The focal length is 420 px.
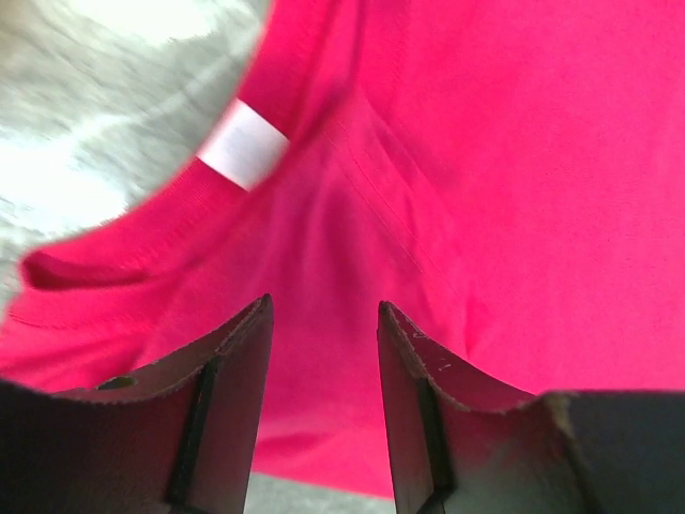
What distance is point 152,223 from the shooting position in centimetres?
16.3

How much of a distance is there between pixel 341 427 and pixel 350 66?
17.7 centimetres

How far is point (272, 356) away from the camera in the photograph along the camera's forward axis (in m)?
0.20

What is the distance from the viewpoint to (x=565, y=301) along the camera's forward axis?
253mm

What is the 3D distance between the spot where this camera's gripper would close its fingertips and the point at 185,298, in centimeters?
5.7

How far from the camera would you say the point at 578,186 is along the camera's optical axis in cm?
22.5

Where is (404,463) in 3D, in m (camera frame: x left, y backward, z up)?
(-0.013, -0.087, -0.042)

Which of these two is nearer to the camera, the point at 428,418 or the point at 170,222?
the point at 428,418

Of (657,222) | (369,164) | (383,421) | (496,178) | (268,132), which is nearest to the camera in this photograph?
(268,132)

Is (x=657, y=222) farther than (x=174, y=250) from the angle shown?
Yes

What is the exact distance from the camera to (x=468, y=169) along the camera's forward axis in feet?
0.66

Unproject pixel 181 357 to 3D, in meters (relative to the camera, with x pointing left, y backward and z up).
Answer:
(0.035, -0.091, -0.021)

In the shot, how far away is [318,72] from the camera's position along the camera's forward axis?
15.8 centimetres

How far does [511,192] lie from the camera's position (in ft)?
0.70

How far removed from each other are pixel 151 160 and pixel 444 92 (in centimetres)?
12.4

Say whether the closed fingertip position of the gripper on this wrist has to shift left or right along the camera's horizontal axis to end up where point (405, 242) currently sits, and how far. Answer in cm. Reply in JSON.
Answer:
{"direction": "right", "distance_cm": 3.6}

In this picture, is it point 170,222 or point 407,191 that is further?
point 407,191

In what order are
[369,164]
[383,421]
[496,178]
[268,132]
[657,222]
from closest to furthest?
[268,132] → [369,164] → [496,178] → [383,421] → [657,222]

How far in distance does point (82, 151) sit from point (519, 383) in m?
0.27

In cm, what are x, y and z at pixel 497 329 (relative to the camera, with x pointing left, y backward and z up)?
(-9.0, -24.1, -4.0)

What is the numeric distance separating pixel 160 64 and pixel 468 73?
125 millimetres

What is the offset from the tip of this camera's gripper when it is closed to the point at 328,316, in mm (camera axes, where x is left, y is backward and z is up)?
(0, -49, -9)

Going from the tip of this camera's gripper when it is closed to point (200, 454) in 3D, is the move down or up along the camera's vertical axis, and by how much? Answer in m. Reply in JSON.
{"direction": "down", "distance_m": 0.018}

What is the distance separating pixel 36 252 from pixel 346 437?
0.17m

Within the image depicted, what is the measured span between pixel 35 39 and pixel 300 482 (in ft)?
0.81

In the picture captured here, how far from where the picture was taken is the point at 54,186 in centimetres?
15.0

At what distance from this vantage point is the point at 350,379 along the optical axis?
8.52 inches
